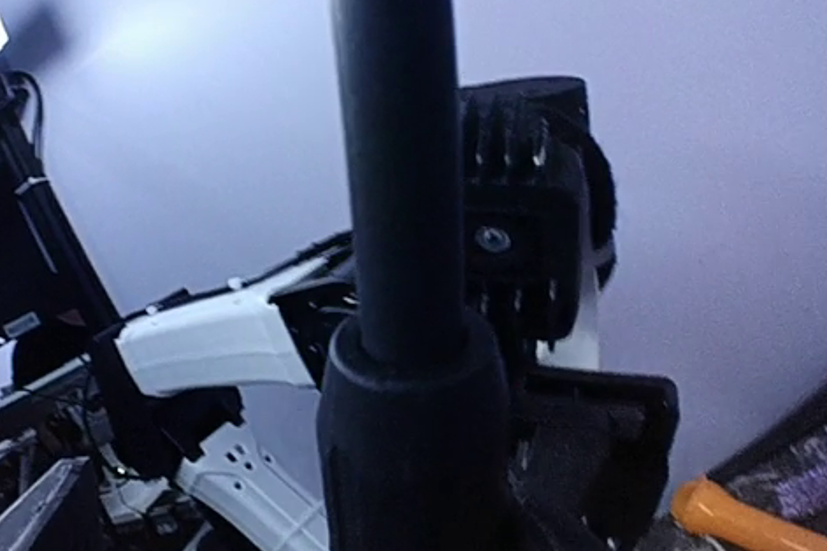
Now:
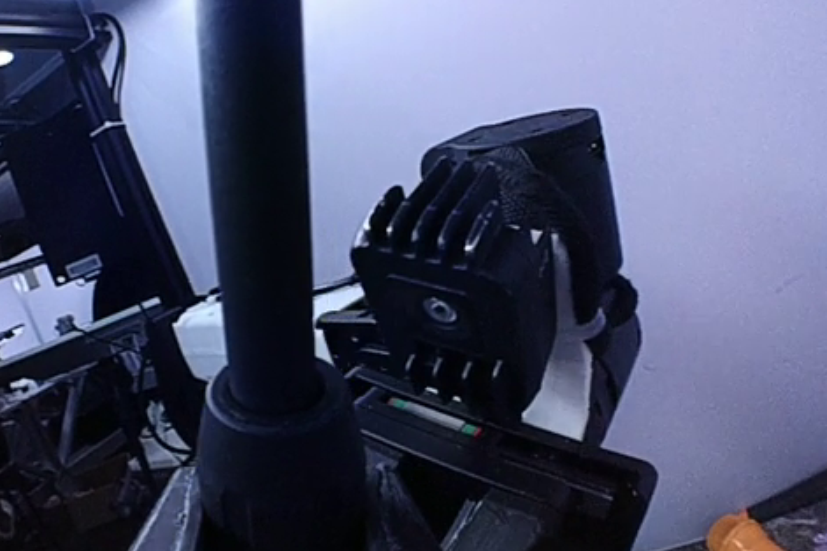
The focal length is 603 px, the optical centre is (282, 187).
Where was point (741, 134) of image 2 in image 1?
[646, 120]
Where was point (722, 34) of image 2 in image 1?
[617, 29]
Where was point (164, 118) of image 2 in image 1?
[86, 170]
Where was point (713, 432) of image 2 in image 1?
hidden
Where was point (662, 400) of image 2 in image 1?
hidden
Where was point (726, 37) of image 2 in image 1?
[620, 32]
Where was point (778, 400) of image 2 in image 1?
[720, 367]
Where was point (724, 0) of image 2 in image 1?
out of view
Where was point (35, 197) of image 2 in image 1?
out of view
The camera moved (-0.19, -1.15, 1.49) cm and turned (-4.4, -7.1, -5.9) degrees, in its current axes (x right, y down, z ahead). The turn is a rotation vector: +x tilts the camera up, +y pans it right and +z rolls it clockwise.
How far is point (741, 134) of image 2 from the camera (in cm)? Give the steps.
Same point in image 1: (646, 120)
Lens distortion: too large to triangulate
Estimated depth ≈ 40.7 cm
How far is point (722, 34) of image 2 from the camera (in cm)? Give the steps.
Same point in image 1: (617, 29)
Lens distortion: too large to triangulate
Estimated depth ≈ 40.2 cm
